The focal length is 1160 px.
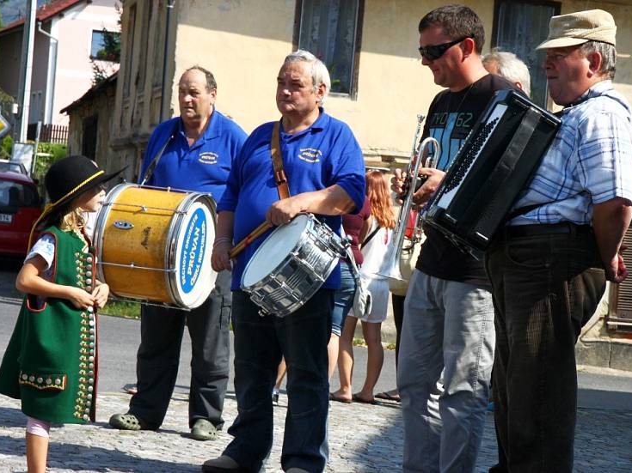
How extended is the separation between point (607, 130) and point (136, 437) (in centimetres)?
363

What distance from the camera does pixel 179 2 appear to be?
55.9 feet

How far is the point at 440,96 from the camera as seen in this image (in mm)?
5623

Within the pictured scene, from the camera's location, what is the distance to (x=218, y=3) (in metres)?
17.0

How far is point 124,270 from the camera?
21.2 feet

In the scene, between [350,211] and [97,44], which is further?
[97,44]

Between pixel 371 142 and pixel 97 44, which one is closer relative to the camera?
pixel 371 142

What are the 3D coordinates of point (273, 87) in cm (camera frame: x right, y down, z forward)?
(-64, -222, 1734)

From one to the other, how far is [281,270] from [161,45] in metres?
15.5

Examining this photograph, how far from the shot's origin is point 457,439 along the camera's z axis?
17.0 feet

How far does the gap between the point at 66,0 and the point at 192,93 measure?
5655 centimetres

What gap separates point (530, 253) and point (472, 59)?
1299 millimetres

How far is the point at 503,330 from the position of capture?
15.4 feet

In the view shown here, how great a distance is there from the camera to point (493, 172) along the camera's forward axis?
4.47m

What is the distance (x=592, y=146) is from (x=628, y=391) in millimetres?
9762

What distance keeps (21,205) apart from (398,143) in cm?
688

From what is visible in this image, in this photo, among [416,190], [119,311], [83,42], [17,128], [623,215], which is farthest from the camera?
[83,42]

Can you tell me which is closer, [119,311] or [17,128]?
[119,311]

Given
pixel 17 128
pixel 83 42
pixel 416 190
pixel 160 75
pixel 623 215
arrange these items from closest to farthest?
pixel 623 215 < pixel 416 190 < pixel 160 75 < pixel 17 128 < pixel 83 42

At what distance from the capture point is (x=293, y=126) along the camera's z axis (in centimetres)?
592

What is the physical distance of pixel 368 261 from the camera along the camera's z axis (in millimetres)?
9798

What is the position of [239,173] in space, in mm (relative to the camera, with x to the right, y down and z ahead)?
(-405, -332, 6155)

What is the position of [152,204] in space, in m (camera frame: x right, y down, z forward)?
(-0.93, -0.18, 6.59)
